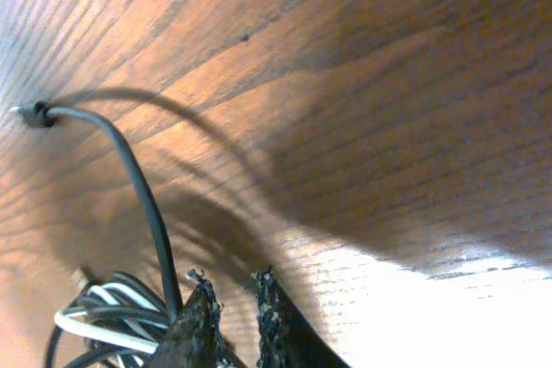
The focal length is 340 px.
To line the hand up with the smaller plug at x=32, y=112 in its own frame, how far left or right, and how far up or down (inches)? Go 4.5 in left and 1.1 in up.
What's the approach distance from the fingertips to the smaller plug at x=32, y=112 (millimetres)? 123 mm more.
